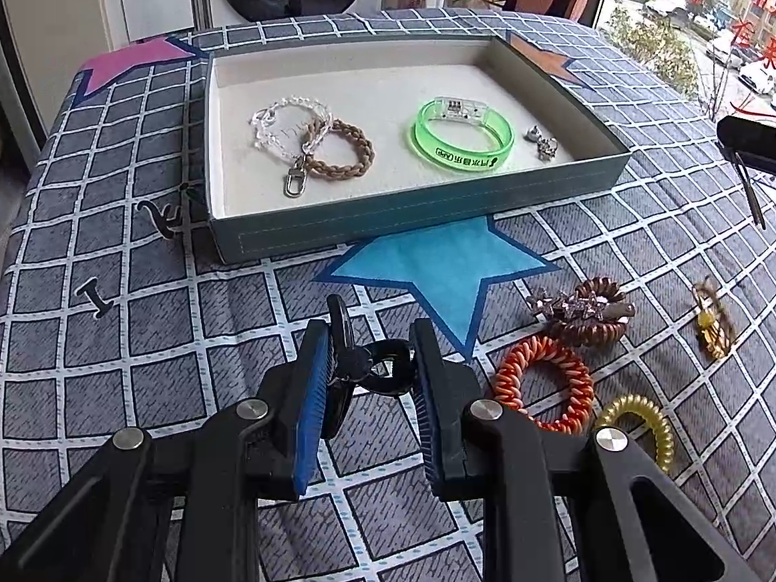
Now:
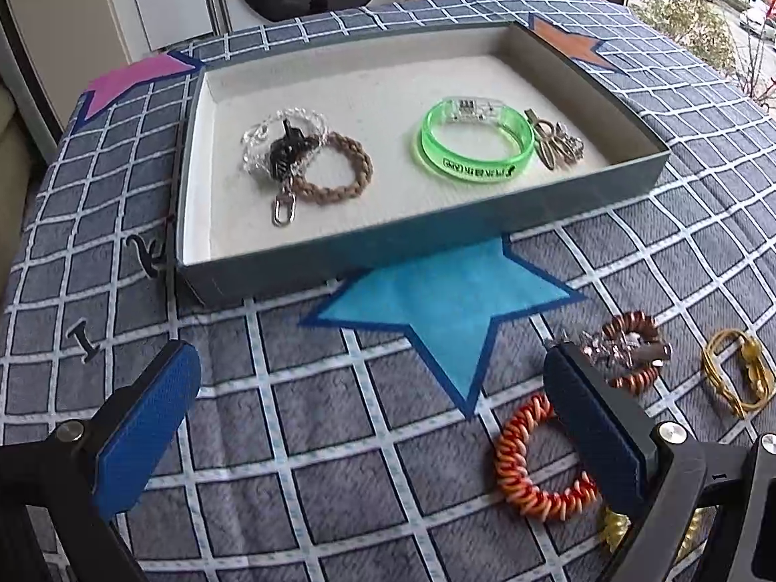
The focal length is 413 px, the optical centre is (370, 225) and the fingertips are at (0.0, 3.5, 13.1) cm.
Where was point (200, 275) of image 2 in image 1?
[226, 232]
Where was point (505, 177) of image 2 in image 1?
[489, 167]
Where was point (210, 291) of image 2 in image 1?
[233, 249]
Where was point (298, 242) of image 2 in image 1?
[317, 205]
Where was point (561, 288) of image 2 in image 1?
[538, 260]
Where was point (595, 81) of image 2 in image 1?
[568, 93]
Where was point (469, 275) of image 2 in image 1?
[461, 245]
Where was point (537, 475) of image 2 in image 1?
[530, 409]
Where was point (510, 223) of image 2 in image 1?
[493, 205]
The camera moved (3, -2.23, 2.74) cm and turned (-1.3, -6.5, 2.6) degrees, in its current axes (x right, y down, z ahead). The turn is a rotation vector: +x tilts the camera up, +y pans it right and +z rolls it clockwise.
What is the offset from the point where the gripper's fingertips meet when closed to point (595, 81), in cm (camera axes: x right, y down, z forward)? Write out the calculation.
In image 1: (568, 93)
Lens distortion: too large to triangulate
Depth by eye ≈ 26.8 cm
Right of the camera ≈ 17.2 cm
Down from the camera ≈ -11.0 cm
Offset = (right, down, depth) - fingertips = (17.2, -11.0, 26.8) - (0.0, 3.5, 13.1) = (17.2, -14.5, 13.7) cm
Would the fingertips close on that exact spot? no
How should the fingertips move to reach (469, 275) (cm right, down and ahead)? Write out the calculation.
In image 1: (461, 245)
Lens distortion: small
Without the rotation = (461, 245) rotated by (1.3, 6.5, -2.6) degrees = (512, 231)
Disparity in y = 231 - 275 = -44 px
Pixels from centre = 231 - 225 = 6 px
Depth = (focal length × move down - pixels from centre × move ahead) / disparity = (413 × (-2.23) - 6 × 2.74) / (-44) = (-920.99 - 16.44) / (-44) = -937.43 / (-44) = 21.3 cm
Right of the camera ≈ 5.3 cm
Down from the camera ≈ 2.7 cm
Offset = (right, down, depth) - fingertips = (5.3, 2.7, 21.3) - (0.0, 3.5, 13.1) = (5.3, -0.8, 8.2) cm
Would the fingertips close on that exact spot? no
